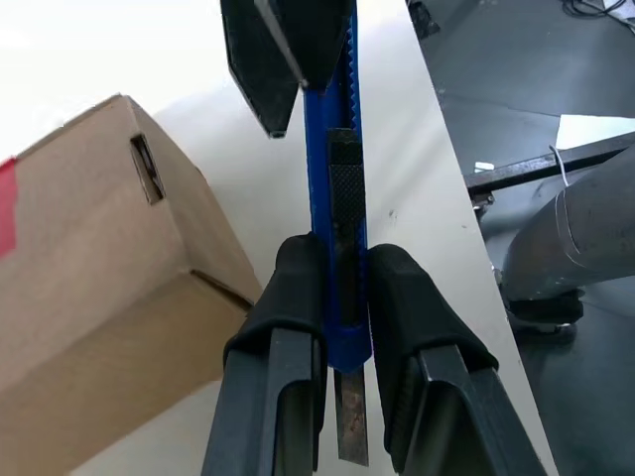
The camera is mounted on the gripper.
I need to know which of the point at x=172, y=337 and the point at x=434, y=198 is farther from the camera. the point at x=434, y=198
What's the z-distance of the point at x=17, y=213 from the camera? 13.1 cm
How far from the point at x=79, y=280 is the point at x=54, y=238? 2.2 cm
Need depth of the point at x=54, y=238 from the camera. 11.8 cm
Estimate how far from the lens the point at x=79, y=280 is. 10.6 cm
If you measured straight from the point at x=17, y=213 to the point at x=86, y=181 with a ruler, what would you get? 2.8 cm
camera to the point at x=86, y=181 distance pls 12.7 cm
